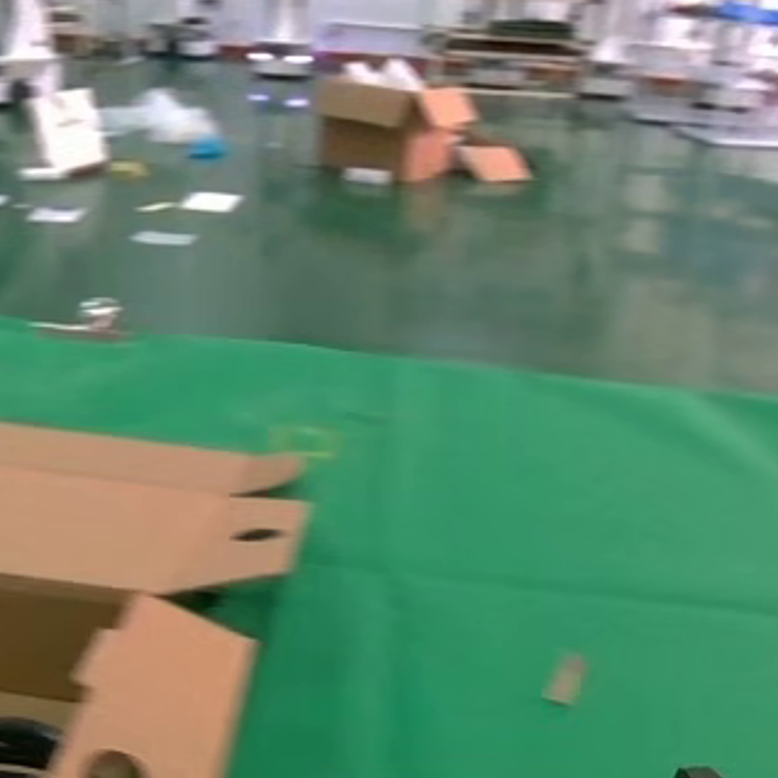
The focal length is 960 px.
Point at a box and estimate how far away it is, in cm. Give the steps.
Location: (379, 128)
Opposite edges: (321, 125), (454, 137)
Apparent size = sqrt((454 - 321)^2 + (137 - 125)^2) = 134 px
Real size ≈ 58.7 cm
Distance from the camera = focal length * real size / apparent size = 960 * 58.7 / 134 = 420.5 cm
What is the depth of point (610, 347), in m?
2.719
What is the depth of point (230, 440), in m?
0.613
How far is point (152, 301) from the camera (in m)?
2.865
